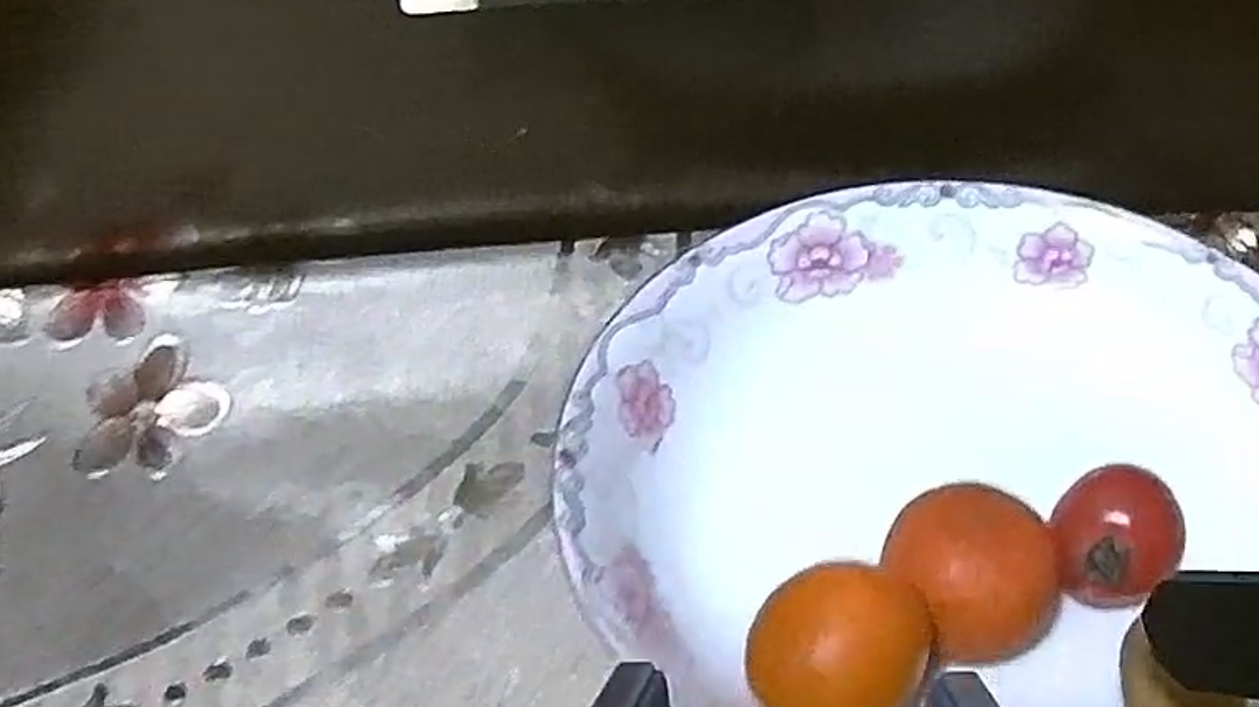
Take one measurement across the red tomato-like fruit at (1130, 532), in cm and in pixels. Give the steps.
Physical size ≈ 2.7 cm
Edges: (1055, 547), (1184, 523)
Apparent size = √((1184 - 1055)² + (547 - 523)²) = 131 px
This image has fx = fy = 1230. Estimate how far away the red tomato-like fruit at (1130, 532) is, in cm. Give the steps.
Distance = focal length × physical size / apparent size = 1230 × 2.7 / 131 = 25.4 cm
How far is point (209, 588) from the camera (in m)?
0.248
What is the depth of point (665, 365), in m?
0.274
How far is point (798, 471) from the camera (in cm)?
27.4
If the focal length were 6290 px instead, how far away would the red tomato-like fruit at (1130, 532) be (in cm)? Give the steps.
Distance = focal length × physical size / apparent size = 6290 × 2.7 / 131 = 129.6 cm
